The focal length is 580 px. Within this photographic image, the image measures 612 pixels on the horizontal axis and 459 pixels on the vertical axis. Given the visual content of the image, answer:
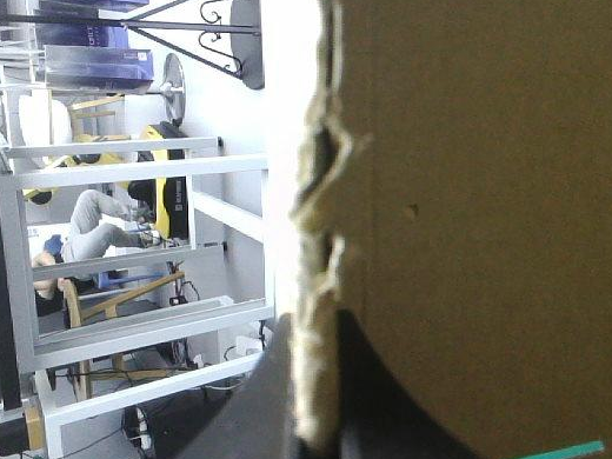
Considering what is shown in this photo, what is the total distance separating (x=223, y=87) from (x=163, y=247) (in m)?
1.101

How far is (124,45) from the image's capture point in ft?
6.818

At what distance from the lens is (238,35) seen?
2184 millimetres

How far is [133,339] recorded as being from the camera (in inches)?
72.99

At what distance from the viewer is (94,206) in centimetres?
351.8

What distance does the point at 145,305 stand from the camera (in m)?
3.555

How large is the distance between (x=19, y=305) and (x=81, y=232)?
77.87 inches

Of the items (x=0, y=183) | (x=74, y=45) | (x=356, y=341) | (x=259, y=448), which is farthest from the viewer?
(x=74, y=45)

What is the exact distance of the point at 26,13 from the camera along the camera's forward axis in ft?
6.414

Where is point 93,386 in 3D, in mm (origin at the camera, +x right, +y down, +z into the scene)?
(-1102, 814, 3102)

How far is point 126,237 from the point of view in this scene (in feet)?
11.388

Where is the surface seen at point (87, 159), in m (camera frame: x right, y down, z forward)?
(-1.069, -0.345, 2.865)

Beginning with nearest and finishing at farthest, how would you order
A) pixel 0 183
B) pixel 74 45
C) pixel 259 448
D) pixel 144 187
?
pixel 259 448 < pixel 0 183 < pixel 74 45 < pixel 144 187

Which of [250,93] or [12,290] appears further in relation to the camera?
[250,93]

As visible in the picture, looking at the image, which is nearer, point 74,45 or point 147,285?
point 74,45

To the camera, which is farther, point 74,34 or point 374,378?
point 74,34

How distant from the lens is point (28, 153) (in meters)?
2.460

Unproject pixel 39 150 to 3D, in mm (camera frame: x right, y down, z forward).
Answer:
(-1137, -341, 2502)

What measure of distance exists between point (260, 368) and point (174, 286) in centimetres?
344.9

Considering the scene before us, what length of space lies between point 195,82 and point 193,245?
828mm

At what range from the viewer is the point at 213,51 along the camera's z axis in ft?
7.457

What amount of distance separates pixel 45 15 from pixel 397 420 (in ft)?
7.264

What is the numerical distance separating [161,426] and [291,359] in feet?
8.101
